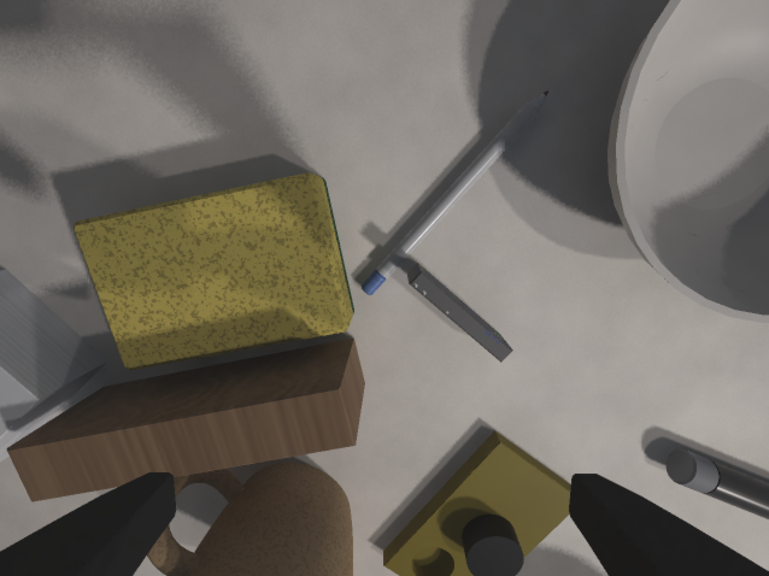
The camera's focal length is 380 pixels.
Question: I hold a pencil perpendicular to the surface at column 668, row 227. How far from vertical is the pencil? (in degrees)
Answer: 37

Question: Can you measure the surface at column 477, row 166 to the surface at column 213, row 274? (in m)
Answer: 0.126

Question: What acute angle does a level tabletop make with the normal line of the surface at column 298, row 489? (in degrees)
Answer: 7

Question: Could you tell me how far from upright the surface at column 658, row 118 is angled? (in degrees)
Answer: 83

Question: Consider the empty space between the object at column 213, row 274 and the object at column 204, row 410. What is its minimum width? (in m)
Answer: 0.012

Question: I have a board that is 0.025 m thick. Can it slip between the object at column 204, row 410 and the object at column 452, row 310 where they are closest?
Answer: yes

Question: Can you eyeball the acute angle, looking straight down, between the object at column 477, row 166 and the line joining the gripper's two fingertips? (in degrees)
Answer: 49

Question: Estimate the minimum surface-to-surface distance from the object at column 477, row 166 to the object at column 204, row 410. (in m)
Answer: 0.025

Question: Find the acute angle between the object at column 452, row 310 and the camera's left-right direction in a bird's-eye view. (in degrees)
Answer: 41

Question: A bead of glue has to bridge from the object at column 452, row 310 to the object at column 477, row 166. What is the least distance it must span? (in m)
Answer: 0.006

